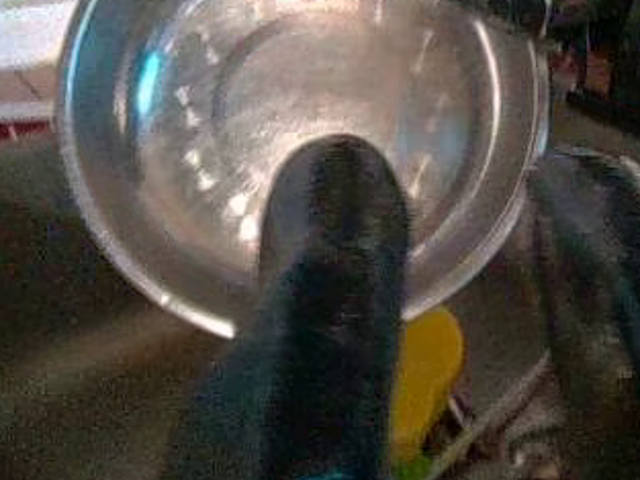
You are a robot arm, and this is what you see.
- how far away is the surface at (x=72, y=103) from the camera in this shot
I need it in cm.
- 25.5 centimetres
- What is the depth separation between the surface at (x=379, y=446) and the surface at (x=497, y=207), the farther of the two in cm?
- 17.1 centimetres
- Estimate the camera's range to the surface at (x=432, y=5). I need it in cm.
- 25.0 centimetres
